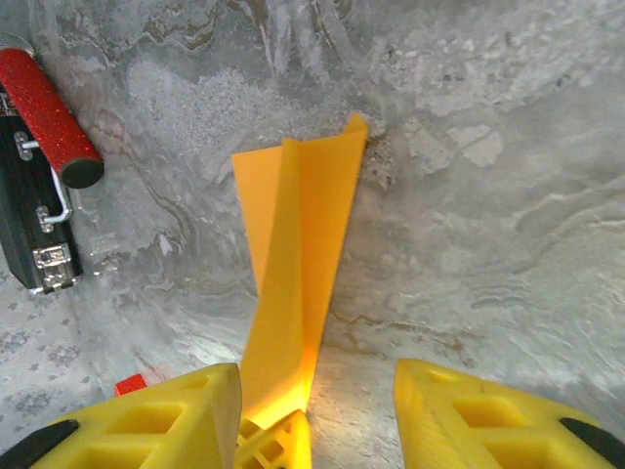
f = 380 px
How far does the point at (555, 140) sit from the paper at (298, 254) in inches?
roughly 4.3 in

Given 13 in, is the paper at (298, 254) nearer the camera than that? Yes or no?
yes

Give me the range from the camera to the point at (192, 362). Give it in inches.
12.9 in, roughly.

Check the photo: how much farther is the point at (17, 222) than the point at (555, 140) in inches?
Approximately 15.1 in.

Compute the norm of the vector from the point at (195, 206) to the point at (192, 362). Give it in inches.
About 6.0 in.

